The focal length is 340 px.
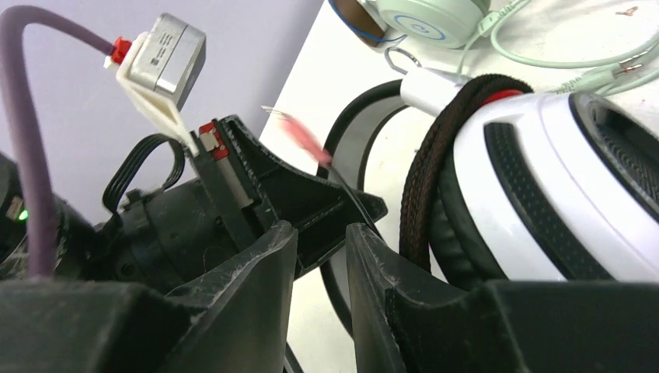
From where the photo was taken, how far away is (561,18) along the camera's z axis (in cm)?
26.8

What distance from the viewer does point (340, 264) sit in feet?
0.709

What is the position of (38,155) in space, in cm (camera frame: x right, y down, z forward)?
(-9.9, -1.1, 11.5)

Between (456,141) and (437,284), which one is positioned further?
(456,141)

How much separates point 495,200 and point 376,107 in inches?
4.23

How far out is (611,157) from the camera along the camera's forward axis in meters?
0.086

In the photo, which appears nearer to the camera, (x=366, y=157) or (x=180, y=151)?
(x=180, y=151)

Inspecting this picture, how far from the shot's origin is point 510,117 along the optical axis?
110 millimetres

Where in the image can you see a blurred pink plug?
(303, 140)

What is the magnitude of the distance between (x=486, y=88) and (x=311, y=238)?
0.126 m

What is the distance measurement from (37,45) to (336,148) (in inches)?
19.15

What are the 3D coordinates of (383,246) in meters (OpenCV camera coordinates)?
(0.018, 0.019, 0.108)

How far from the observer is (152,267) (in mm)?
171

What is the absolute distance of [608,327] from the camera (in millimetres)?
32

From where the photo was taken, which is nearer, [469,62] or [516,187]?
[516,187]

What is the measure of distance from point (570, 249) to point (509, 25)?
11.36 inches

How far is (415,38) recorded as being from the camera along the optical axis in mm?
389

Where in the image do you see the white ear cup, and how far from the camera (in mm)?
[544, 179], 92 mm

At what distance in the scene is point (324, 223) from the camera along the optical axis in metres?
0.211
